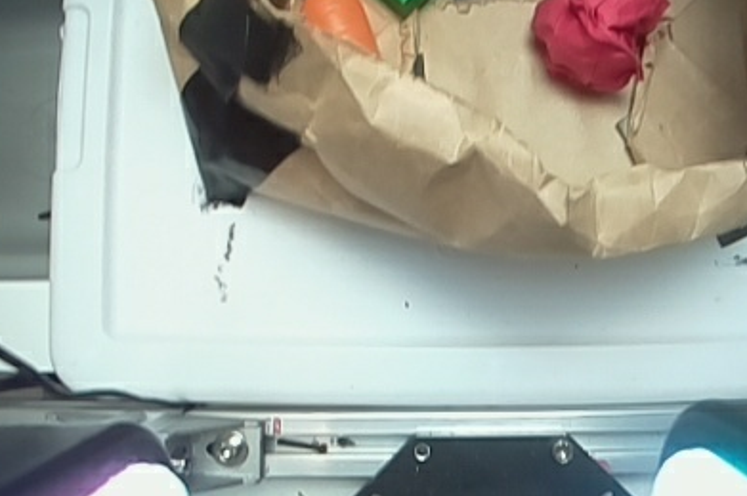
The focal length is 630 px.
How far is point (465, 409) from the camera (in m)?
0.295
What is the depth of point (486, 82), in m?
0.302
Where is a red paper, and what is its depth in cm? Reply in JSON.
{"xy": [600, 27], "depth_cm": 26.3}
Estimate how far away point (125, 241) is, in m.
0.296
